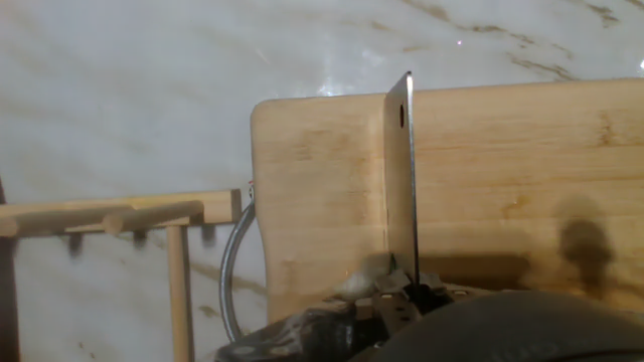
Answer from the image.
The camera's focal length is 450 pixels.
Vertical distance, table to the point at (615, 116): 6 centimetres.
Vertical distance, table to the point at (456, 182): 6 centimetres.
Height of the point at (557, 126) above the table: 6 centimetres.
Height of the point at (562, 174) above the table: 6 centimetres.
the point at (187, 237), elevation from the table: 0 centimetres.
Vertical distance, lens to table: 29 centimetres.
